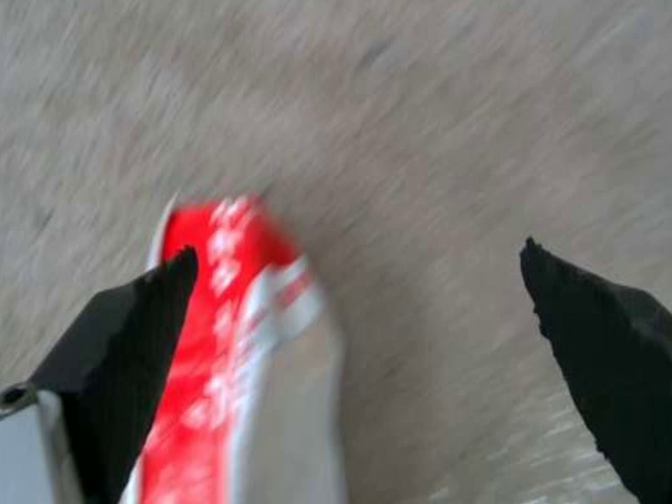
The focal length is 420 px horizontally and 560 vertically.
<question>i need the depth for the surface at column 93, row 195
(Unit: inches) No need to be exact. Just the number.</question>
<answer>9</answer>
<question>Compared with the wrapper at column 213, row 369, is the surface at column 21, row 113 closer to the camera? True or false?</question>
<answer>False.</answer>
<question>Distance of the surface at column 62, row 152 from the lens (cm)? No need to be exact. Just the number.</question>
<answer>25</answer>
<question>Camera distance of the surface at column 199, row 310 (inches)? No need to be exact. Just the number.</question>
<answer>7</answer>
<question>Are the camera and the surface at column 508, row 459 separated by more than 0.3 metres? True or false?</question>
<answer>False.</answer>
